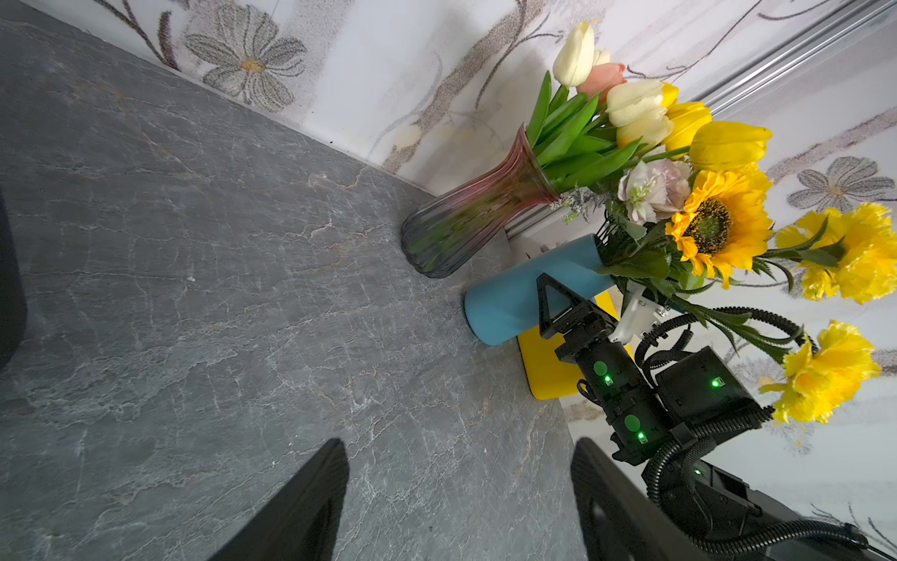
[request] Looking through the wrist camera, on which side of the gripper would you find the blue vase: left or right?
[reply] right
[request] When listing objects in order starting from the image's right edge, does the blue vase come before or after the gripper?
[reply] before
